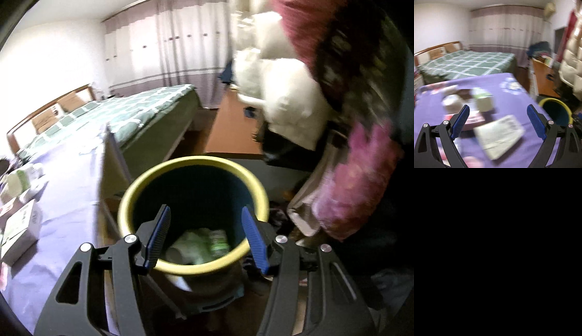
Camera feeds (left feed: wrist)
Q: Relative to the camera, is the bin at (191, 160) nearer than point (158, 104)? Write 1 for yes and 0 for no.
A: 1
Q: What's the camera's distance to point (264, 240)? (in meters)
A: Approx. 0.075 meters
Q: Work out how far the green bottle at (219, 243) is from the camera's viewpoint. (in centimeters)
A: Approx. 37.0 centimeters
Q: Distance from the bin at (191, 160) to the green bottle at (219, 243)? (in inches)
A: Approx. 8.6 inches
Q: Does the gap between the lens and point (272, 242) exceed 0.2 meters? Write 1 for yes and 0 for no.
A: 0
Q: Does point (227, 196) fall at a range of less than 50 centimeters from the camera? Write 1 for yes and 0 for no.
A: 1
